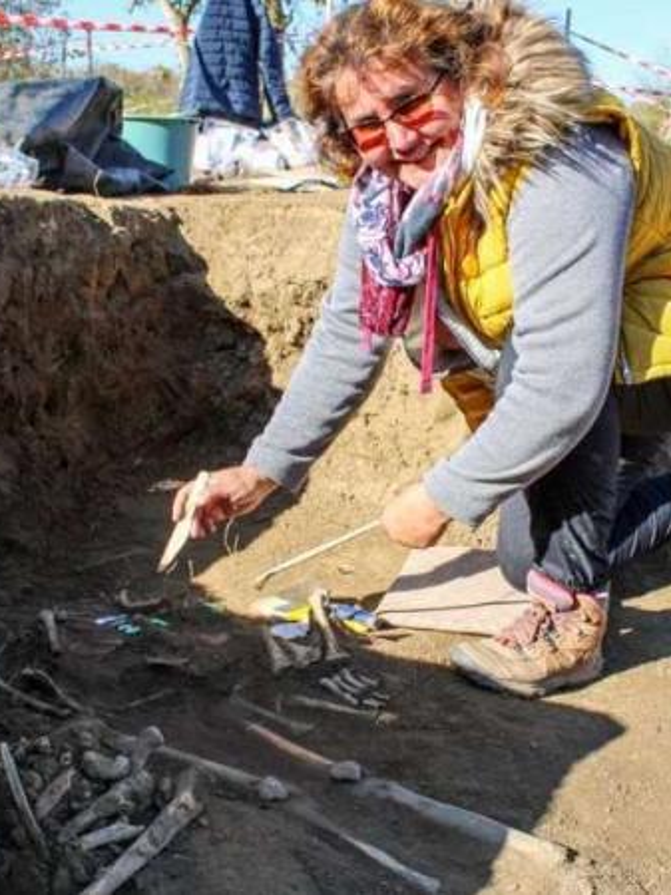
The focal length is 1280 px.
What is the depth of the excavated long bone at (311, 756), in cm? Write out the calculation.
Endpoints: (244, 729), (365, 777)
Actual size ~ 26.1 cm
Size in pixels = sqrt((365 - 244)**2 + (777 - 729)**2) = 130 px
Distance = focal length * actual size / size in pixels = 1280 * 26.1 / 130 = 257.0 cm
